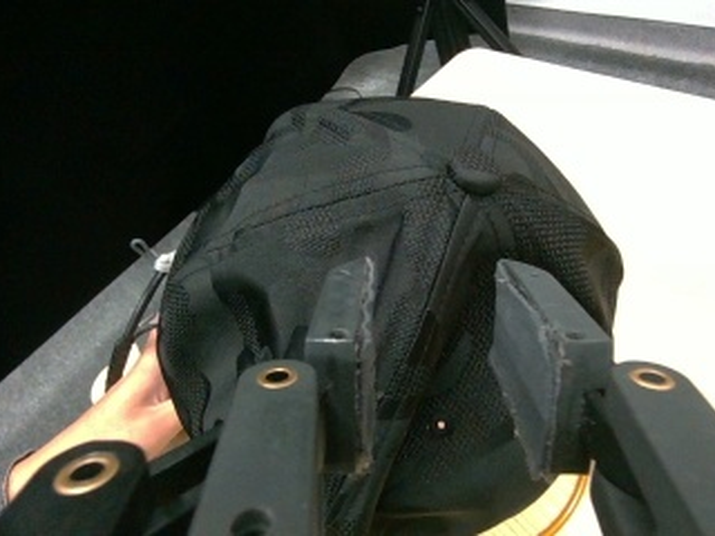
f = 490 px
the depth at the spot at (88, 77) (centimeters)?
Around 112.1 cm.

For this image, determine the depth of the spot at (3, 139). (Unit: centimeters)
Around 107.4 cm.

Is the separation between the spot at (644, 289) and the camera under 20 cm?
No.

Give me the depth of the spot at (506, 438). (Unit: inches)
Around 5.7 in.

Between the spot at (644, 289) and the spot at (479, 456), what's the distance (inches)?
Around 10.9 in.

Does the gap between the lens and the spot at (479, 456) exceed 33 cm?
No.

